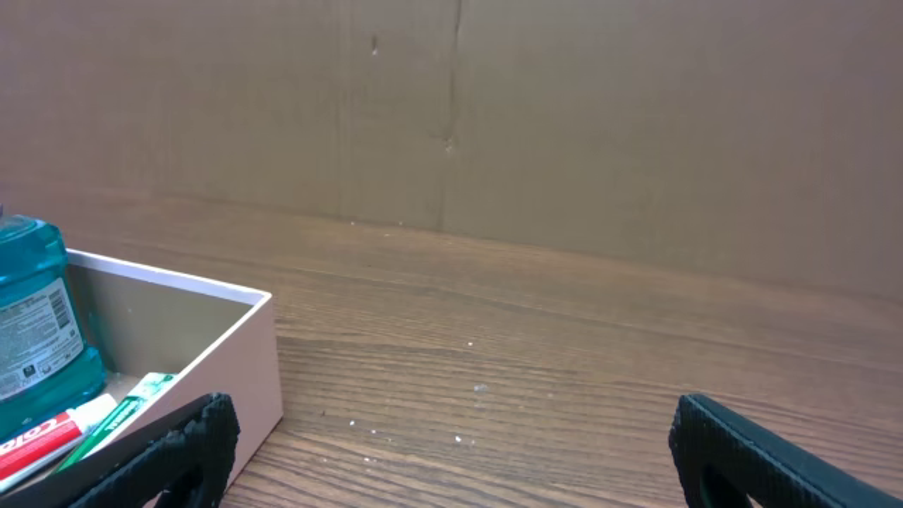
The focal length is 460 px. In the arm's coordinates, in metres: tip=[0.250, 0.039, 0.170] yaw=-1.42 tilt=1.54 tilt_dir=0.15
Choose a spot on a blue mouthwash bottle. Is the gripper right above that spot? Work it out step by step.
Blue mouthwash bottle: pixel (31, 328)
Going straight down, the gripper lands: below the image
Gap right in the image ≈ -0.239 m
Gap up in the image ≈ 0.150 m
Image right, in the arm's axes = (cos(yaw), sin(yaw)) = (cos(-1.42), sin(-1.42)) = (0.150, -0.989)
Image up, in the arm's axes = (-sin(yaw), cos(yaw)) = (0.989, 0.150)
Move = gap right · image right + gap up · image up = -0.239 · (0.150, -0.989) + 0.150 · (0.989, 0.150) = (0.112, 0.259) m
Goal = tip + move = (0.250, 0.039) + (0.112, 0.259) = (0.362, 0.298) m
Distance to move = √(0.112² + 0.259²) = 0.282 m
Lined up (within 0.02 m)? 0.282 ≥ 0.02, so no
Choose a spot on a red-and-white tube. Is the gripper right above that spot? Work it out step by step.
Red-and-white tube: pixel (50, 433)
Going straight down, the gripper lands: below the image
Gap right in the image ≈ -0.223 m
Gap up in the image ≈ 0.122 m
Image right, in the arm's axes = (cos(yaw), sin(yaw)) = (cos(-1.42), sin(-1.42)) = (0.150, -0.989)
Image up, in the arm's axes = (-sin(yaw), cos(yaw)) = (0.989, 0.150)
Move = gap right · image right + gap up · image up = -0.223 · (0.150, -0.989) + 0.122 · (0.989, 0.150) = (0.087, 0.239) m
Goal = tip + move = (0.250, 0.039) + (0.087, 0.239) = (0.337, 0.278) m
Distance to move = √(0.087² + 0.239²) = 0.254 m
Lined up (within 0.02 m)? 0.254 ≥ 0.02, so no
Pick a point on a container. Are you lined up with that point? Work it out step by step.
Container: pixel (257, 373)
Going straight down, the gripper lands: below the image
Gap right in the image ≈ -0.106 m
Gap up in the image ≈ 0.147 m
Image right, in the arm's axes = (cos(yaw), sin(yaw)) = (cos(-1.42), sin(-1.42)) = (0.150, -0.989)
Image up, in the arm's axes = (-sin(yaw), cos(yaw)) = (0.989, 0.150)
Move = gap right · image right + gap up · image up = -0.106 · (0.150, -0.989) + 0.147 · (0.989, 0.150) = (0.129, 0.127) m
Goal = tip + move = (0.250, 0.039) + (0.129, 0.127) = (0.379, 0.166) m
Distance to move = √(0.129² + 0.127²) = 0.181 m
Lined up (within 0.02 m)? 0.181 ≥ 0.02, so no
